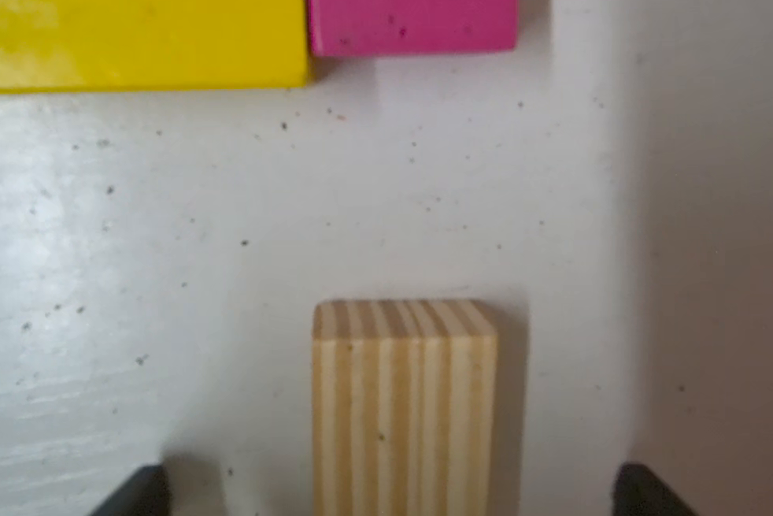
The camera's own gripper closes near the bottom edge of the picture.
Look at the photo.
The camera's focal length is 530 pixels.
The in-plane displacement between the gripper axis and the striped wood block located at 401,473 amounts to 2 millimetres to the right and 9 millimetres up.
